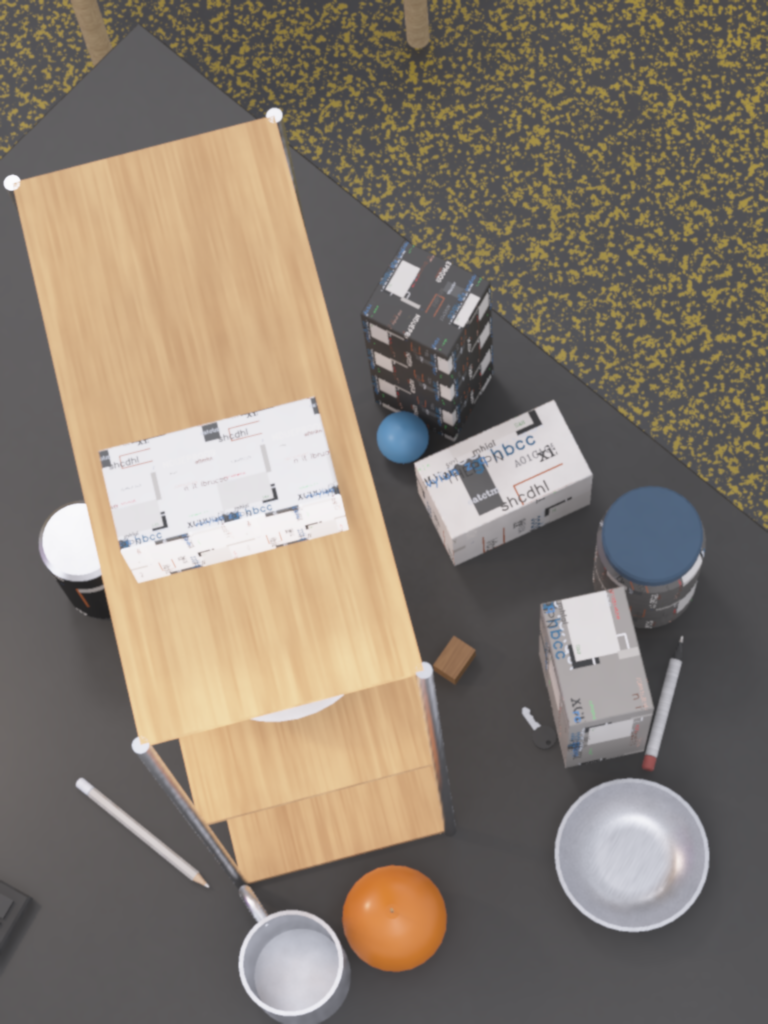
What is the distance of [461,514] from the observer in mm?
1894

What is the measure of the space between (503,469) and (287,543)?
0.52 m

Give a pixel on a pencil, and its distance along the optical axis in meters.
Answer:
(140,831), 1.902 meters

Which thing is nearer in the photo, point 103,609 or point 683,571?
point 683,571

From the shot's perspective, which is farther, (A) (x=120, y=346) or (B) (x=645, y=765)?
(B) (x=645, y=765)

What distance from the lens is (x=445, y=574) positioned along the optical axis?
196.1cm

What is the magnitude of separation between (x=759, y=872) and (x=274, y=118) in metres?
0.74

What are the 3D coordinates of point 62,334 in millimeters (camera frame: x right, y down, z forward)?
(-198, -109, 1463)

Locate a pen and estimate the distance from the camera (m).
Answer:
(663, 709), 1.907 m

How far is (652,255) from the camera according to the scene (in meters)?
2.84

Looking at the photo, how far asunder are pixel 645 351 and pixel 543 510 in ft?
3.01

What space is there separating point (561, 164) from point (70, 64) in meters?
0.62

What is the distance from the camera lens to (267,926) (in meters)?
1.82

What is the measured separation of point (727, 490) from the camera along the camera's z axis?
2751 mm

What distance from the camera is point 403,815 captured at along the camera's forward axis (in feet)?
6.22

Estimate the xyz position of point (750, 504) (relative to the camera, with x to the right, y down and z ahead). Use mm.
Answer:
(422, -9, 2744)

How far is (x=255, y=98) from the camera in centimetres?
293.6

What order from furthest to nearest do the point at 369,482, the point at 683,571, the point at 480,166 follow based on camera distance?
the point at 480,166 → the point at 683,571 → the point at 369,482

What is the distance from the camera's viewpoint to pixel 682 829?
6.140 ft
